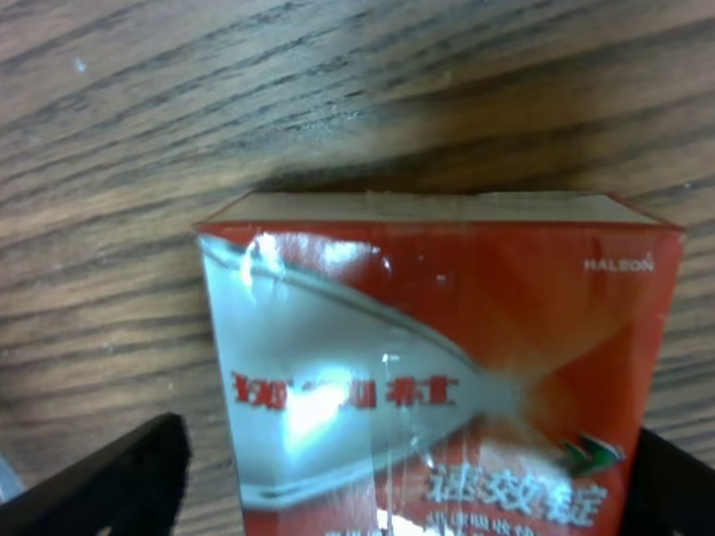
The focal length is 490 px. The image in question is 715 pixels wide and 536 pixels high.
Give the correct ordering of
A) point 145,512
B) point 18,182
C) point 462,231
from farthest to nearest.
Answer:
point 18,182 → point 145,512 → point 462,231

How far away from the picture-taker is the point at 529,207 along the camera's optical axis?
0.075 meters

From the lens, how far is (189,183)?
100 mm

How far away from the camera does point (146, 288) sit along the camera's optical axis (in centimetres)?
11.1

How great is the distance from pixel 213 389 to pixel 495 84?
9.3 centimetres

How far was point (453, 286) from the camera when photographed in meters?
0.067

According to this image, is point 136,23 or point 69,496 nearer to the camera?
point 69,496

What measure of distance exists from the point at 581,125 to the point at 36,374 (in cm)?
13.8

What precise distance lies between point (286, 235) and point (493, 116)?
0.047 m

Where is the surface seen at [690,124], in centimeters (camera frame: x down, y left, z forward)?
(-2.6, -6.1, 8.4)

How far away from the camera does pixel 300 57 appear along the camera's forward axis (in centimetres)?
8.8

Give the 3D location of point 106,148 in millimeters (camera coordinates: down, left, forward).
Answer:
(-24, 50, 100)

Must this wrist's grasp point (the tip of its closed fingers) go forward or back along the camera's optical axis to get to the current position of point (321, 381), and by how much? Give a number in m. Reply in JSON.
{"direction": "back", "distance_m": 0.021}

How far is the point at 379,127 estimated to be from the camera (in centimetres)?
9.1

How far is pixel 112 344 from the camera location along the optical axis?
11.8cm

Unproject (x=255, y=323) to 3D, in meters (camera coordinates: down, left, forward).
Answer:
(0.008, 0.015, 0.072)

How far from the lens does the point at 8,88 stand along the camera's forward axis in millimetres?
97

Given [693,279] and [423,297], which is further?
[693,279]

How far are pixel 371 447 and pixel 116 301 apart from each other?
7.1 cm

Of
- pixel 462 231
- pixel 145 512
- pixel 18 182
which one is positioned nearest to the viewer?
pixel 462 231

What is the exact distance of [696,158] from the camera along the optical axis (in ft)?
0.282

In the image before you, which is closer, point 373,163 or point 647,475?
point 647,475

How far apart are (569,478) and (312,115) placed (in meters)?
0.077

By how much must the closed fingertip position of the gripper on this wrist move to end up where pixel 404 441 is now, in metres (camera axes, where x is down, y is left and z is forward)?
(-0.008, -0.002, -0.020)

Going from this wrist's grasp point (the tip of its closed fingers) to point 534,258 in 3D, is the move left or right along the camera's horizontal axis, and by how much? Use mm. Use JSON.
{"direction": "right", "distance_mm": 19}

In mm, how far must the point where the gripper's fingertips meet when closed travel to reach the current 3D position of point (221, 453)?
53
